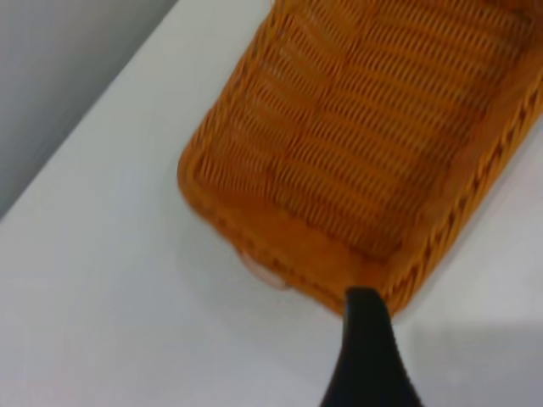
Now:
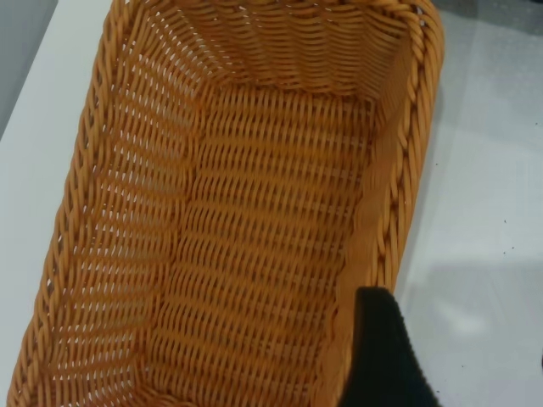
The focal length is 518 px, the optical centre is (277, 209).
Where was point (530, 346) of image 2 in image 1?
out of view
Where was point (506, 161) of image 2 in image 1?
out of view
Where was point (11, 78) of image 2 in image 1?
out of view
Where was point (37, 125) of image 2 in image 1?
out of view
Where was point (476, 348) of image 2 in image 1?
out of view
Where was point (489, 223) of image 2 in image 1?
out of view
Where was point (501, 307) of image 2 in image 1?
out of view
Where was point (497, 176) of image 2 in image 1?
out of view
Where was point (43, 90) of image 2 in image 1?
out of view
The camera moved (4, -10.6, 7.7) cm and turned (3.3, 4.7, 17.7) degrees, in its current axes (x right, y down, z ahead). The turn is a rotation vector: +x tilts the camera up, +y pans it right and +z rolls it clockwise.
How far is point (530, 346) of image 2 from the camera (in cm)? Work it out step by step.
Match in image 1: out of view, so can't triangulate
Depth by eye ≈ 27.7 cm
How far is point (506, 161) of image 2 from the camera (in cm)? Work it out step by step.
Match in image 1: out of view, so can't triangulate
Depth by eye ≈ 28.9 cm
